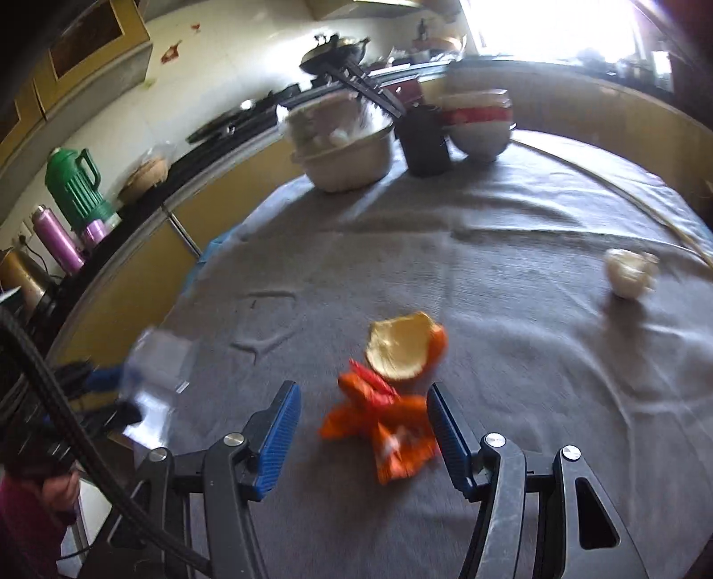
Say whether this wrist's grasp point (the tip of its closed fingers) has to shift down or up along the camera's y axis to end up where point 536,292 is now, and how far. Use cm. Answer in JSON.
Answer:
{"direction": "up", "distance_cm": 5.4}

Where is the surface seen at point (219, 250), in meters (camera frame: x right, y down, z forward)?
(-0.248, -0.112, 0.427)

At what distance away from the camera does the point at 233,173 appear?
1.690 ft

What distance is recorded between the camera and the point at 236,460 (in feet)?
0.224

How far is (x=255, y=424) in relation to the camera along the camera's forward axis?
0.088m

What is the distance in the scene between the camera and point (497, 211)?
263mm

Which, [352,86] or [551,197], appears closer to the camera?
[551,197]

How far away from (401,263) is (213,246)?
0.375m

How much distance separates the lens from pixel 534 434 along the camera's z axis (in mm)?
128

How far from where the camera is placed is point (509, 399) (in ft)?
0.486

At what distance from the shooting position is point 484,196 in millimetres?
289

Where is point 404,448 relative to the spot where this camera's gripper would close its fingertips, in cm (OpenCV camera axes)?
(2.3, 3.9, 1.1)

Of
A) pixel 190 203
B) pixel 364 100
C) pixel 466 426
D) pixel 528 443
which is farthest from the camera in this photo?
pixel 190 203

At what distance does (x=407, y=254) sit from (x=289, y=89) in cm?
89.7

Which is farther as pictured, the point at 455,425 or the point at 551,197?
the point at 551,197

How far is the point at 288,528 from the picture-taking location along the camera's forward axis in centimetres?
13.6

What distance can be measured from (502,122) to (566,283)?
268 mm

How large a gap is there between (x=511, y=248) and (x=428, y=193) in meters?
0.152

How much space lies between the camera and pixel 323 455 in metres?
0.165

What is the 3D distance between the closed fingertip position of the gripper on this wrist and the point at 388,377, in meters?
0.049

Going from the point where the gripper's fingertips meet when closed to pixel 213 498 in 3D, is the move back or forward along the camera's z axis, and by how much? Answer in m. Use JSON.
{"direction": "back", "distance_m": 0.079}

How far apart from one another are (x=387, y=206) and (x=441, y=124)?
0.156 meters

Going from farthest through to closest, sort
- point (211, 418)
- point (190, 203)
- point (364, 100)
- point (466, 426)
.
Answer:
point (190, 203) > point (364, 100) > point (211, 418) > point (466, 426)

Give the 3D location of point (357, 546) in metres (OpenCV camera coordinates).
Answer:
(-0.002, 0.137, 0.119)

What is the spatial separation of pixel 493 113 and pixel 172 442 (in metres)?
0.561

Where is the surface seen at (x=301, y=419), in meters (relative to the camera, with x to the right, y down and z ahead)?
(-0.044, 0.078, 0.188)

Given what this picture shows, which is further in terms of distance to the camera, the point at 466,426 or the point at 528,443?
the point at 528,443
